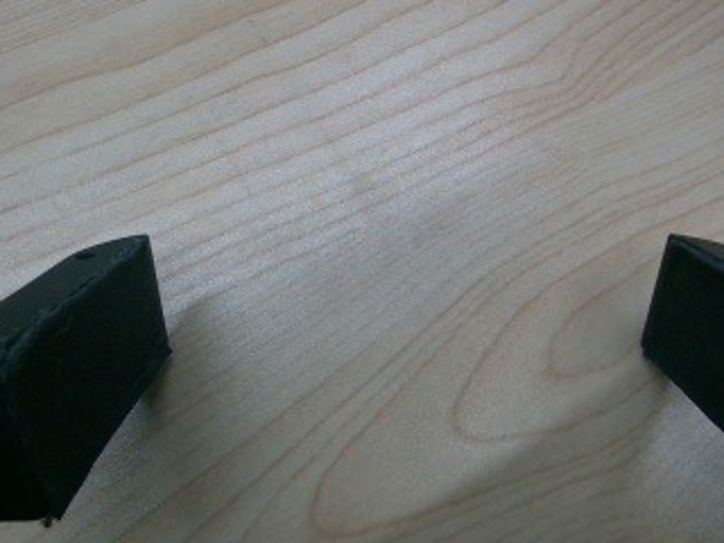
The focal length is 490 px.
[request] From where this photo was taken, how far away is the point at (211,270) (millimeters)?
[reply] Approximately 118 millimeters.
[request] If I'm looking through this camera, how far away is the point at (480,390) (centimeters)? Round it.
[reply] Close to 11 centimeters.
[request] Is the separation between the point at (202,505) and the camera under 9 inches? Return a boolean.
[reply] true
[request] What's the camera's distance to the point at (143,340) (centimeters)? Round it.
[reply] The depth is 8 centimeters.
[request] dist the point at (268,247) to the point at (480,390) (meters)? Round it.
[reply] About 0.06 meters.
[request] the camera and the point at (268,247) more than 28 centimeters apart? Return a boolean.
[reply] false
